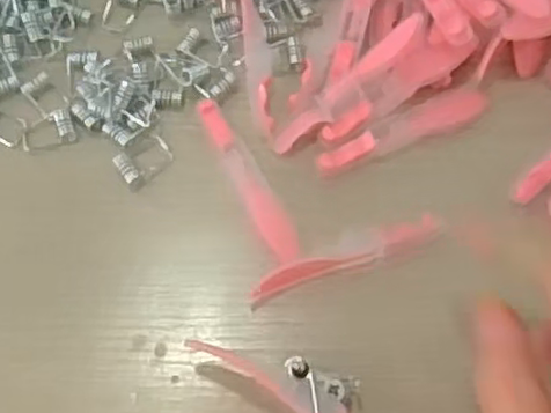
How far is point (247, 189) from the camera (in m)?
0.313
